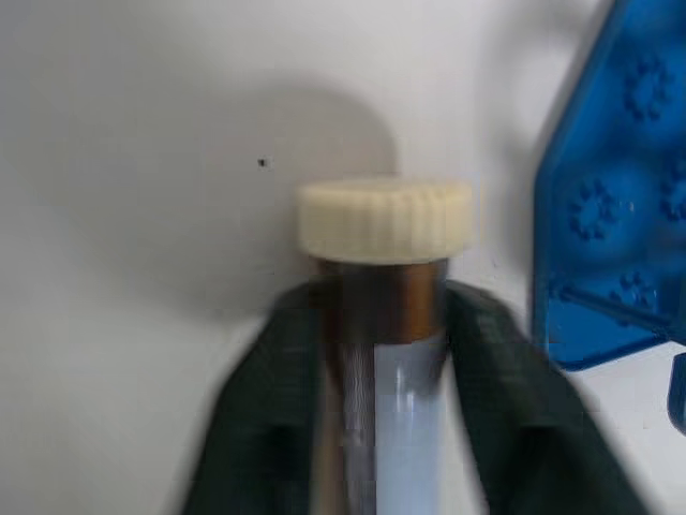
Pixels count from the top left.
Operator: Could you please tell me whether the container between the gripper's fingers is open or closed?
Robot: It is closed, with its lid on.
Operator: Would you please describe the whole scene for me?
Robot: Two dark gripper fingers are on either side of a brown vial with a cream, ridged cap and a pale label. Behind it is a whitish surface with a small dark speck and some soft shadows. Part of a bright blue plastic object with raised ring-like patterns is visible on the right.
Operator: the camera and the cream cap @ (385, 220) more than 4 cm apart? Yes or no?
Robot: yes
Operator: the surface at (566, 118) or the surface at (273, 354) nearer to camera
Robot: The surface at (273, 354) is nearer the lens.
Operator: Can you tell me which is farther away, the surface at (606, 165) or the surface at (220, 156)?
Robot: The surface at (606, 165) is farther.
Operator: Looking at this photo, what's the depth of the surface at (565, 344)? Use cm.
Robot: I'd estimate 13.4 cm.
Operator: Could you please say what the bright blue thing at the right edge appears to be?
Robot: It appears to be a blue plastic piece, possibly a rack or holder, with flower-like ring patterns, but its exact purpose isn't clear.
